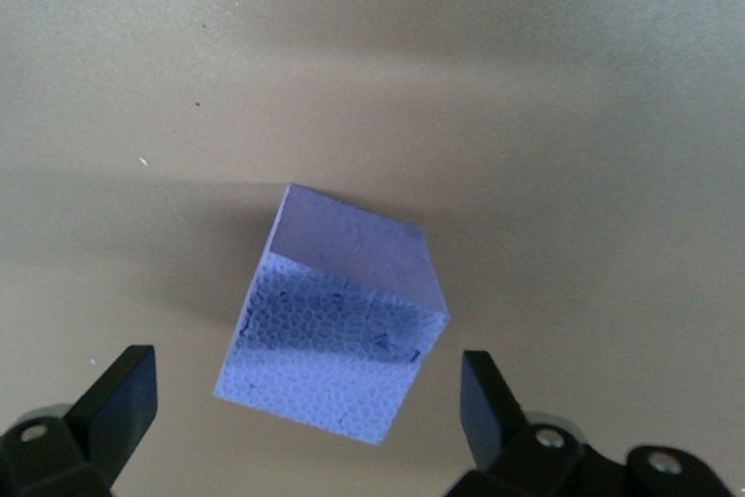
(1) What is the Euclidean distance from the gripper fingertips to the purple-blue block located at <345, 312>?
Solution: 24 millimetres from the fingertips.
